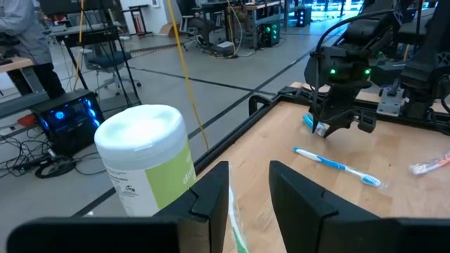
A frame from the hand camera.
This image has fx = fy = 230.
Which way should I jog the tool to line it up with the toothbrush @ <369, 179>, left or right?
Right
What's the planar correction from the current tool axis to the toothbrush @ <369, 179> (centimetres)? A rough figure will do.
26 centimetres to the right / 18 centimetres down
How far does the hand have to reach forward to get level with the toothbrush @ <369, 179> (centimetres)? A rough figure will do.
28 centimetres
